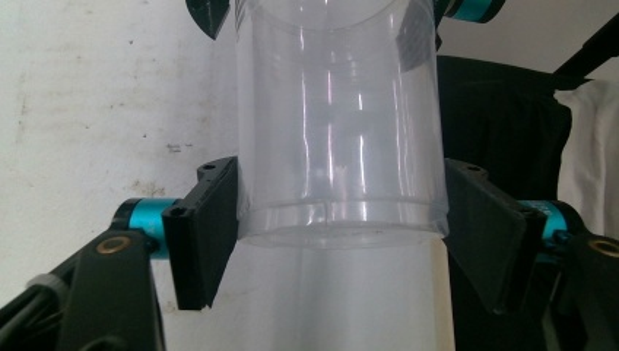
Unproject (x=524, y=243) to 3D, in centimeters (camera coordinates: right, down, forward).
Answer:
(4.9, 1.5, 7.1)

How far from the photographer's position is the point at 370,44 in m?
0.08

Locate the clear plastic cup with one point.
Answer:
(339, 132)

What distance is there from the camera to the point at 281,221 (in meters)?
0.08

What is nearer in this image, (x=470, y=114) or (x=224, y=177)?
(x=224, y=177)

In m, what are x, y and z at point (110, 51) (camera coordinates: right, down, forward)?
(-0.136, -0.084, 0.214)

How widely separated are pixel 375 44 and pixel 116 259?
3.15 inches

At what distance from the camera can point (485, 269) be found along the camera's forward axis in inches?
3.27

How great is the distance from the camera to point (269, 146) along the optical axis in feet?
0.28

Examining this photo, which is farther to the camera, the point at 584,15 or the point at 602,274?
the point at 584,15

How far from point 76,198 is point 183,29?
0.429 ft

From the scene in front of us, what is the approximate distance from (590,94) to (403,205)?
44.5cm

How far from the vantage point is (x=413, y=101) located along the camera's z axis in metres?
0.09

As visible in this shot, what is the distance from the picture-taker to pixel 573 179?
0.33 metres

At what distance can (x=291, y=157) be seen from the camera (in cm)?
8.3

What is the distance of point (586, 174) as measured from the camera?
330 millimetres

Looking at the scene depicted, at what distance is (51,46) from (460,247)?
27.3 cm

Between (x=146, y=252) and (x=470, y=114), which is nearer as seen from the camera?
(x=146, y=252)
